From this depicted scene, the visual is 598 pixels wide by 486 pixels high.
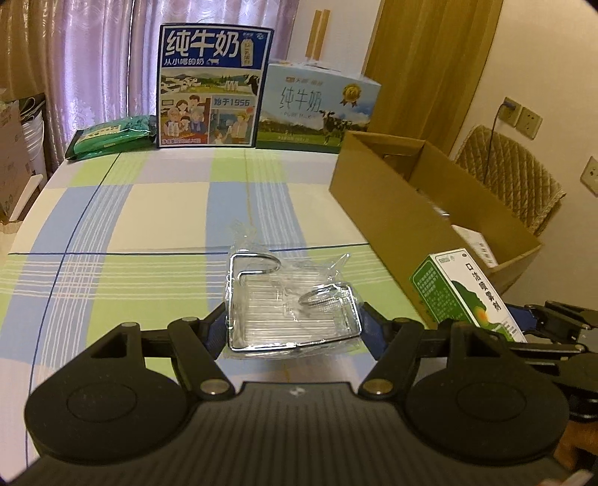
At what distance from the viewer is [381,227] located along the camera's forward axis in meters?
0.408

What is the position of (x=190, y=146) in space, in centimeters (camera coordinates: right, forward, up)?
(-23.9, 56.6, 20.6)

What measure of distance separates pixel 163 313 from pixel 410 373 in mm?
288

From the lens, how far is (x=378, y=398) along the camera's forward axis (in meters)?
0.056

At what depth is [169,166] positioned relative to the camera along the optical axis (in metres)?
0.499

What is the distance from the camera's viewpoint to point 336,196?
515 millimetres

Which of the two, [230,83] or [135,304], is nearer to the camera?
[135,304]

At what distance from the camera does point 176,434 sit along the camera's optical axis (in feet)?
0.138

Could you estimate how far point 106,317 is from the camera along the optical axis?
0.839 ft

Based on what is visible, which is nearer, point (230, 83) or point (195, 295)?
point (195, 295)

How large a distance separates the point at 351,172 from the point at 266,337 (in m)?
0.381

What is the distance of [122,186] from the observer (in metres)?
0.426

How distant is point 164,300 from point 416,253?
321 mm

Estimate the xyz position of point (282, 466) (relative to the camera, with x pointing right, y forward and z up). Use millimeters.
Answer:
(-3, 38, -40)

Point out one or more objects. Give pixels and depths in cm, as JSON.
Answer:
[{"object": "checked tablecloth", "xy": [150, 224], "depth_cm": 37.7}, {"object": "green packet", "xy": [112, 138], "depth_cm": 47.6}, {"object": "open cardboard box", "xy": [392, 209], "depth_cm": 37.5}]

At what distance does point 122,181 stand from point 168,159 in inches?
4.56

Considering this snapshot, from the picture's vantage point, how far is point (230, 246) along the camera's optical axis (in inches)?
15.06

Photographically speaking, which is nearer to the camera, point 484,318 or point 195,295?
point 484,318
